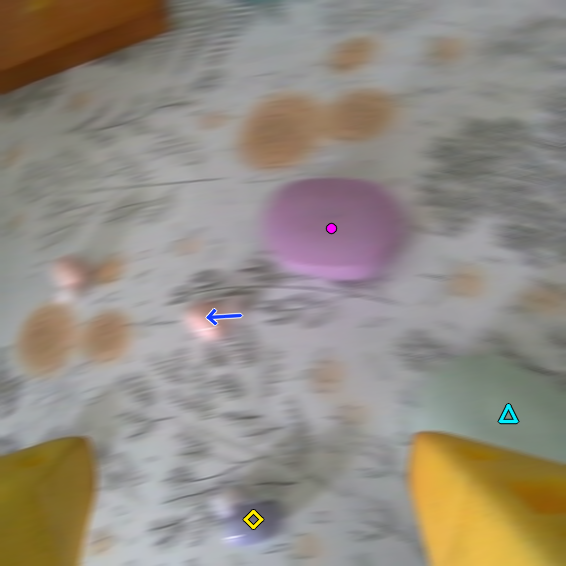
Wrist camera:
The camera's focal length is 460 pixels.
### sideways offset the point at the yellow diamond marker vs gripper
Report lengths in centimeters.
right by 0.2 centimeters

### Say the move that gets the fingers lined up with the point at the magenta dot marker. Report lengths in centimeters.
right by 3.5 centimeters, then up by 1.2 centimeters

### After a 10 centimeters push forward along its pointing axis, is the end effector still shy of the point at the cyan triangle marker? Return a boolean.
false

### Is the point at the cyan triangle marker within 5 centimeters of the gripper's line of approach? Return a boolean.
false

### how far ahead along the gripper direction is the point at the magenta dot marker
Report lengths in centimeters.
about 11.0 centimeters

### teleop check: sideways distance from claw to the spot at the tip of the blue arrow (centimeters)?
left by 1.8 centimeters

